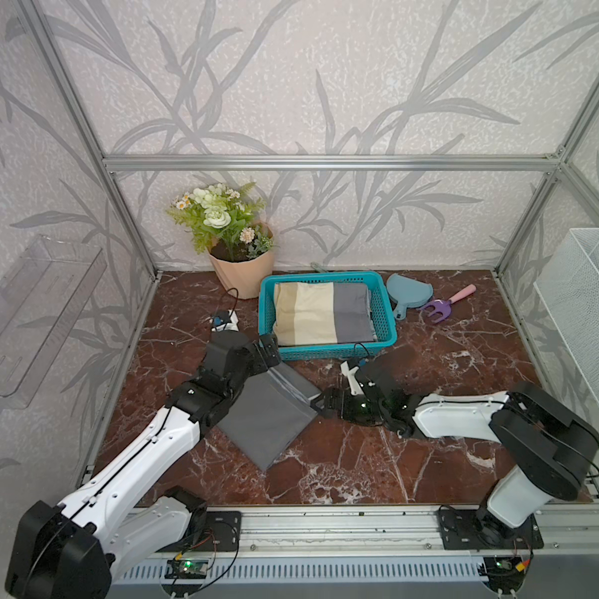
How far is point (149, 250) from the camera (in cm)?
120.3
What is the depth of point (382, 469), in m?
0.833
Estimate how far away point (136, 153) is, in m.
0.958
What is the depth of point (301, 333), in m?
0.987
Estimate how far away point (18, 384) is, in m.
0.559
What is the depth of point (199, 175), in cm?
100.8
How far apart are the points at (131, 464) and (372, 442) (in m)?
0.566
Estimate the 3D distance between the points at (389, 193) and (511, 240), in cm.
44.1
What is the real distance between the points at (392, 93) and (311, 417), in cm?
79.3
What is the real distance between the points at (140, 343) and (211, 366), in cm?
57.0
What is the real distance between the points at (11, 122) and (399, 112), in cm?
81.6
